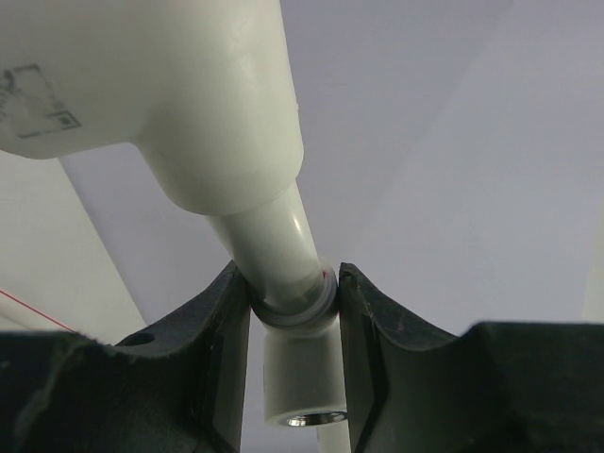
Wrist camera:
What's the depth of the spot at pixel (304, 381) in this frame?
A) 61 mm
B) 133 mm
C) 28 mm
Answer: B) 133 mm
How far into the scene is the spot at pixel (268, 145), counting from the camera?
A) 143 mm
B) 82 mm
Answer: B) 82 mm
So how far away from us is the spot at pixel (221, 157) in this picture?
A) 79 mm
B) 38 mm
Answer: A) 79 mm
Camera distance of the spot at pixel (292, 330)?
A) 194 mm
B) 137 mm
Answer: B) 137 mm
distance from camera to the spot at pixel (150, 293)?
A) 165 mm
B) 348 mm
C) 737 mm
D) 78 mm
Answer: C) 737 mm
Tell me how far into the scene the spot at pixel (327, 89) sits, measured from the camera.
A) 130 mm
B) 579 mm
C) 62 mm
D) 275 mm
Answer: B) 579 mm
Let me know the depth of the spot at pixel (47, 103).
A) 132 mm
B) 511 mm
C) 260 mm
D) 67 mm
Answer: D) 67 mm
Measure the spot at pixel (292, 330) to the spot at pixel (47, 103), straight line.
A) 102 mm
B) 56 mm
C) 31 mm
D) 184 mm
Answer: A) 102 mm
